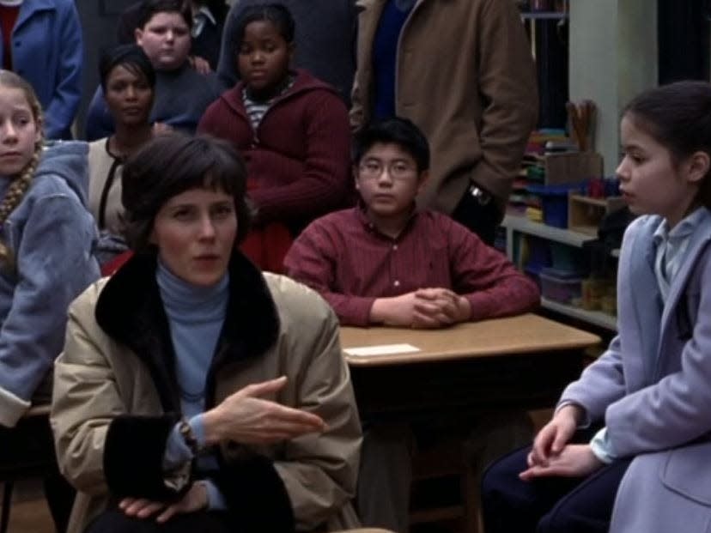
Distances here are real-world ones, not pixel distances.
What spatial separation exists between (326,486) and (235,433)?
0.86 ft

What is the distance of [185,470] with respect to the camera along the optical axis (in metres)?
4.13

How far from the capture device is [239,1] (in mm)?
7429

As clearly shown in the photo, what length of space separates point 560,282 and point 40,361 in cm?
498

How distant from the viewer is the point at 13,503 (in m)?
7.20

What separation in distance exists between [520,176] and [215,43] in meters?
1.74

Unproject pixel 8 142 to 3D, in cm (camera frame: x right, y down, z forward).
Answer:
(-70, -25, 509)

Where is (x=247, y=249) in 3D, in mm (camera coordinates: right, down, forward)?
(-295, -47, 6872)

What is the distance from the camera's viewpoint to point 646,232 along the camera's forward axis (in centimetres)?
451

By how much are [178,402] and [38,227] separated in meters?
0.88

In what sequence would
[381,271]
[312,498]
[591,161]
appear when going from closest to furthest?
[312,498] → [381,271] → [591,161]

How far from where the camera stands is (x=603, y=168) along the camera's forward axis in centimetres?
961

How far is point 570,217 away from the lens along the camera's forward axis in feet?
31.5

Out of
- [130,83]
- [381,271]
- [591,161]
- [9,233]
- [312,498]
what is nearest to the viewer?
[312,498]

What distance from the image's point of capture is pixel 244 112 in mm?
7077

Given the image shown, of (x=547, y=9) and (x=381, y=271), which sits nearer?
(x=381, y=271)

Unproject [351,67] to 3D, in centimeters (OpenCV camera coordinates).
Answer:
(-1, -61, 772)

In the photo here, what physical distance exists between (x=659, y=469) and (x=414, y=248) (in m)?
1.96

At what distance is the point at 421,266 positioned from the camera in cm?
613

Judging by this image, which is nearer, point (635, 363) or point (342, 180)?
point (635, 363)

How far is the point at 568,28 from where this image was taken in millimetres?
9954

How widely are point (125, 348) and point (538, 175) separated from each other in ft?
18.9

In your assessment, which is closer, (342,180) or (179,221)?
(179,221)
